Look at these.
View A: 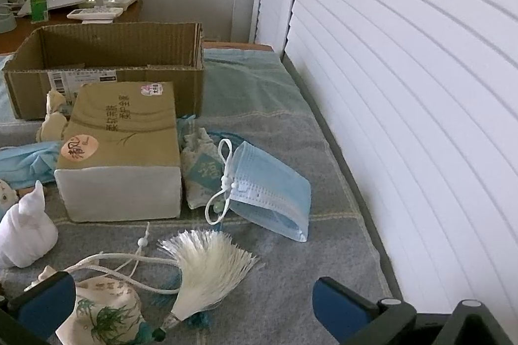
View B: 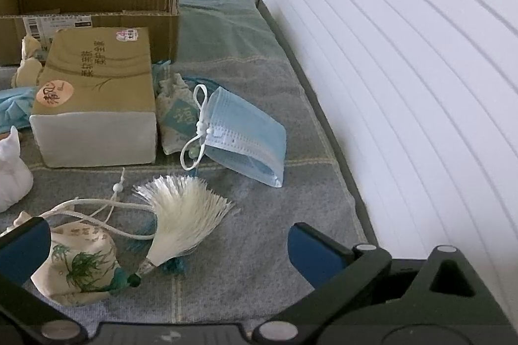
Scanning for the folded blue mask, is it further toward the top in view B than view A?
yes
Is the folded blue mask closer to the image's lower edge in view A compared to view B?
yes
